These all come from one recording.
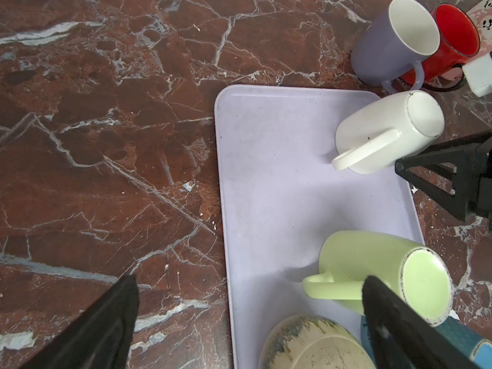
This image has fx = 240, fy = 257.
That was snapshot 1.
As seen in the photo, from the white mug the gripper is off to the left.
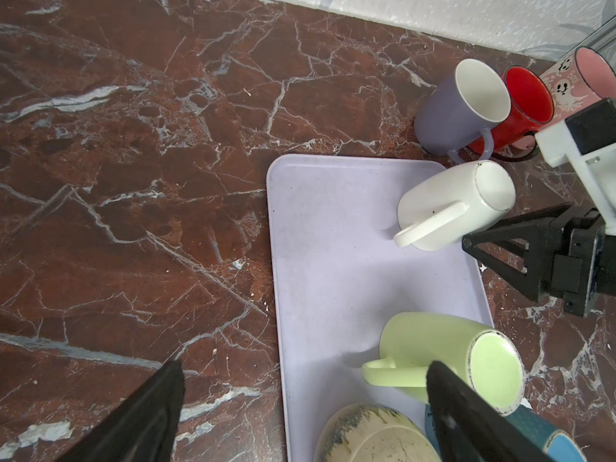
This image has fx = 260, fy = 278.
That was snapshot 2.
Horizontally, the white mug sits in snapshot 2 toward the right.
